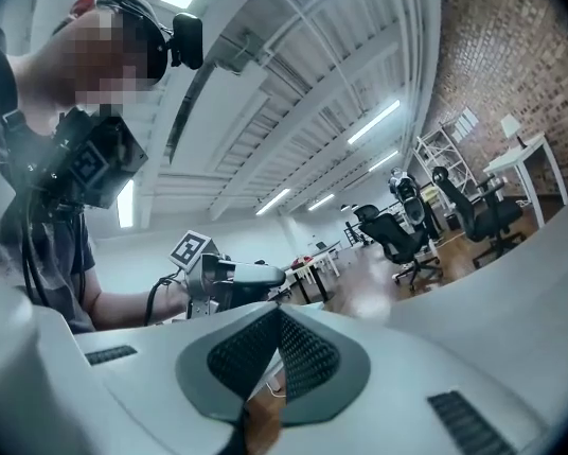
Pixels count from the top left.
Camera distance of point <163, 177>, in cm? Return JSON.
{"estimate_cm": 217.1}

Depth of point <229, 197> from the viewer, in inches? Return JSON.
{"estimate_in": 131.9}

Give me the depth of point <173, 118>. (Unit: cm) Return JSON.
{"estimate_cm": 117.3}

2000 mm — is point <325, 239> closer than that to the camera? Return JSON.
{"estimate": false}

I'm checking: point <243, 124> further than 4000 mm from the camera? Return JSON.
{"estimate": false}

